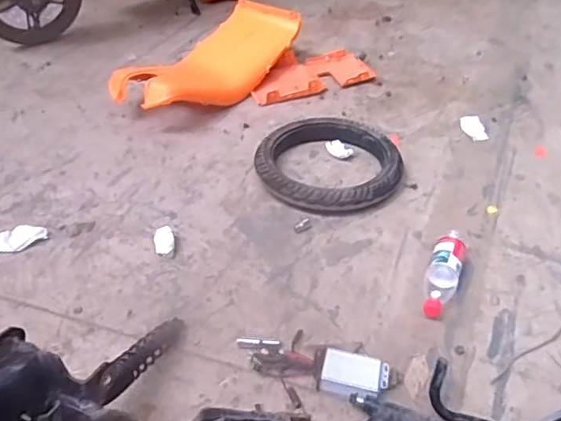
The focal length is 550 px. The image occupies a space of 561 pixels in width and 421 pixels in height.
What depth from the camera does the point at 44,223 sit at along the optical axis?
1295mm

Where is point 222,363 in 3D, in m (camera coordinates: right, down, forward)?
(-0.107, 0.281, 1.007)

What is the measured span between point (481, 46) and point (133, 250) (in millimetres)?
1504

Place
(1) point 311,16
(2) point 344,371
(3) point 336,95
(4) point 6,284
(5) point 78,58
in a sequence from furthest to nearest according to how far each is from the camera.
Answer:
(1) point 311,16
(5) point 78,58
(3) point 336,95
(4) point 6,284
(2) point 344,371

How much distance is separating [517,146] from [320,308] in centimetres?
83.2

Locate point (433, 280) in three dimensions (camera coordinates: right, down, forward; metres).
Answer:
(0.320, 0.147, 1.158)

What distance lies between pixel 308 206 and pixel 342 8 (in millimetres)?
1305

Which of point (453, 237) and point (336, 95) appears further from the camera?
point (336, 95)

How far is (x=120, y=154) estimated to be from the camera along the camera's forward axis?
4.980 feet

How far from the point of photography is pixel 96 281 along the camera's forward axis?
1.164 meters

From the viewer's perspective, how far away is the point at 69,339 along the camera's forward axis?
3.430 feet

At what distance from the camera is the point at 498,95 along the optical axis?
5.762 feet

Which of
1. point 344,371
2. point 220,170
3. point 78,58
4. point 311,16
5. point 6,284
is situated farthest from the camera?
point 311,16

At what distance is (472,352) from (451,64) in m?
1.210

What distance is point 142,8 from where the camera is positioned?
238.1cm

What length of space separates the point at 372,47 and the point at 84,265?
53.57 inches

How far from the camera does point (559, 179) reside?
1.456 m

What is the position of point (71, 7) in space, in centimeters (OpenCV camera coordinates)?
(-82.5, -80.1, 212.6)

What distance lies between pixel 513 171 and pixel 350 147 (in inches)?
17.18

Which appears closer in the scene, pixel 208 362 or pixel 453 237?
pixel 208 362

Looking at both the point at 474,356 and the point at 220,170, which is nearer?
the point at 474,356

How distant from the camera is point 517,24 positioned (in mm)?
2160

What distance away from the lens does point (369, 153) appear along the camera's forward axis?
148.5cm
